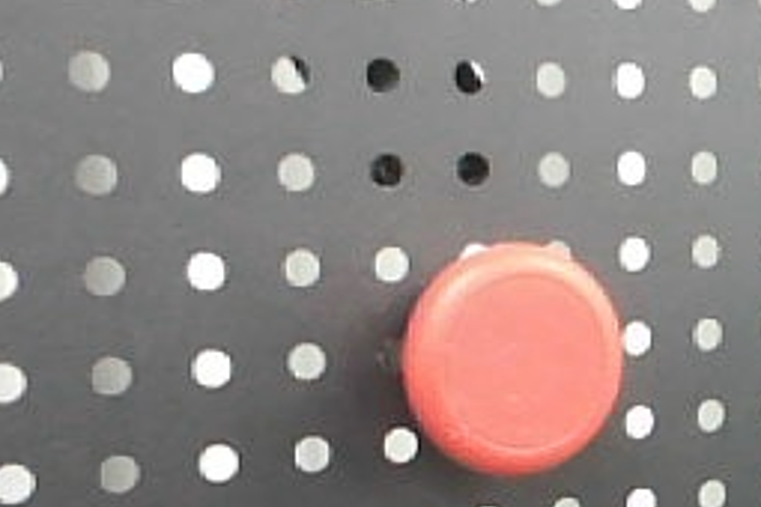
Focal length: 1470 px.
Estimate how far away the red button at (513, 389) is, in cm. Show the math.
Actual span ≈ 4.0 cm
Endpoints: (513, 243), (513, 475)
Span in the image = 475 − 243 = 232 px
Depth = focal length × actual span / span in the image = 1470 × 4.0 / 232 = 25.3 cm
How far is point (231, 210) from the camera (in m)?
0.245
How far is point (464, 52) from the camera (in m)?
0.259
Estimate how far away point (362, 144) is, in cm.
25.3
